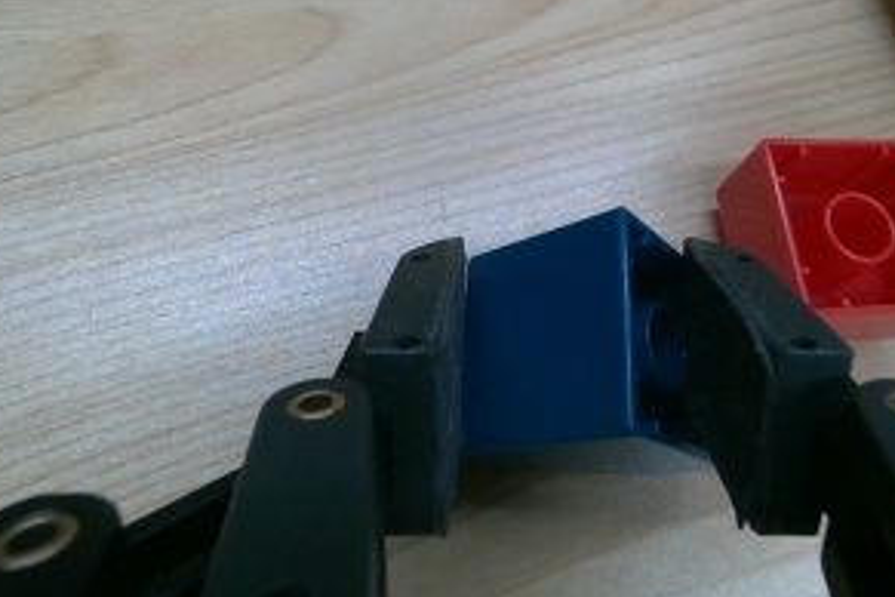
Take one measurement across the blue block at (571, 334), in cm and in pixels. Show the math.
Real size ≈ 2.7 cm
Endpoints: (565, 228), (577, 440)
Size in the image = √((577 - 565)² + (440 - 228)²) = 212 px
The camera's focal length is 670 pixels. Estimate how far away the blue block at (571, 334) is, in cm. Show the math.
Depth = focal length · real size / size in the image = 670 · 2.7 / 212 = 8.5 cm
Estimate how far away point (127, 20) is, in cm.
12.8
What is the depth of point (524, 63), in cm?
13.9
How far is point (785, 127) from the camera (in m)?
0.143
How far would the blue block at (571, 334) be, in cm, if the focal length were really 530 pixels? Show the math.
Depth = focal length · real size / size in the image = 530 · 2.7 / 212 = 6.8 cm
